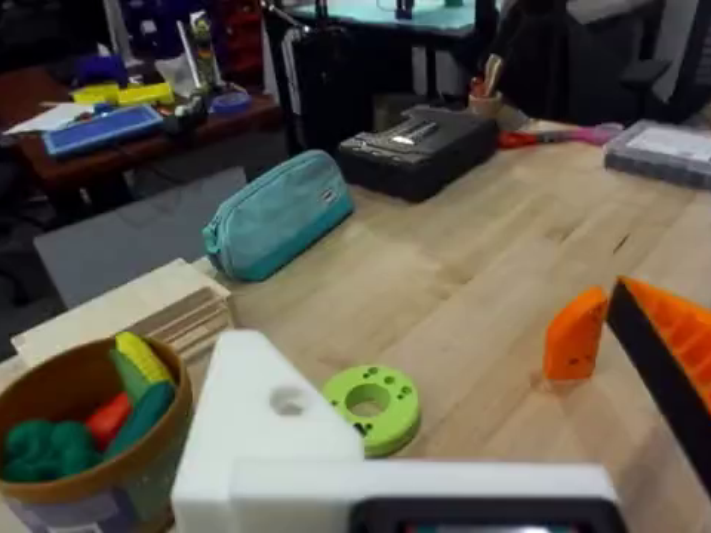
point column 122, row 88 or point column 649, row 25 farther away	point column 649, row 25
point column 436, row 40 z distance from camera (meters)	1.84
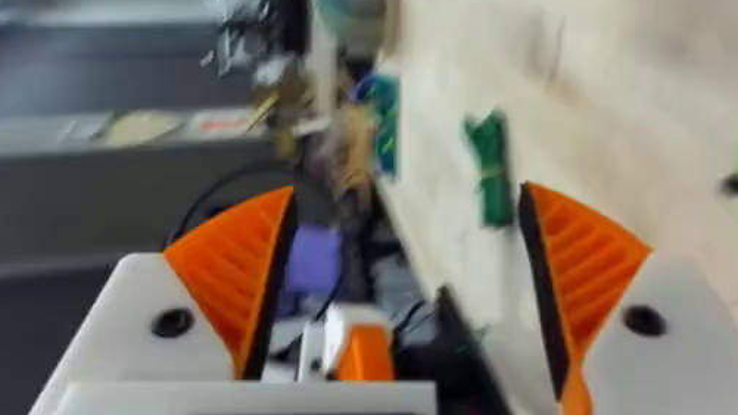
point column 218, row 103 or point column 205, row 27 farther away	point column 205, row 27
point column 39, row 239 z distance from camera (meters)	3.66
